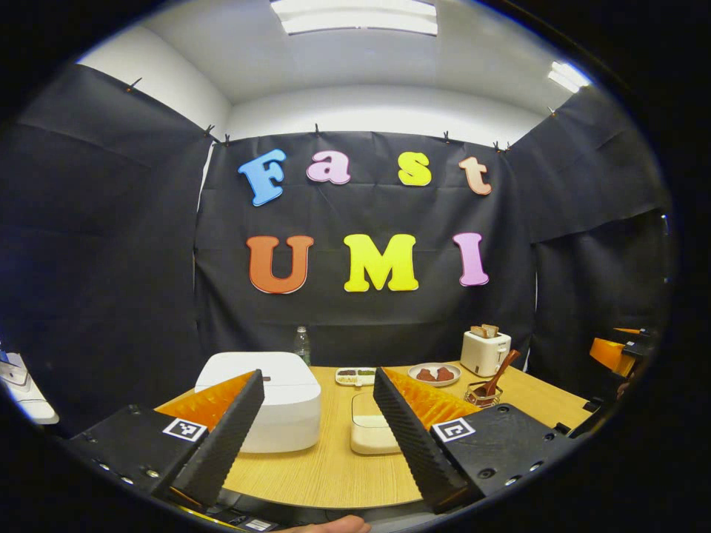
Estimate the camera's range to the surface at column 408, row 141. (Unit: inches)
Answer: That's 49.9 in.
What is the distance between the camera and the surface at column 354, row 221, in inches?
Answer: About 46.4 in from the camera.
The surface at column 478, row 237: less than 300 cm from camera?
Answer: yes
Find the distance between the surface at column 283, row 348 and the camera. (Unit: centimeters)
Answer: About 104.9 cm from the camera.
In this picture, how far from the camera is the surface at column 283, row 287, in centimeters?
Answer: About 111.6 cm.
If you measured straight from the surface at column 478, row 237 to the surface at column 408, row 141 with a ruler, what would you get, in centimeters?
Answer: I get 77.8 cm.
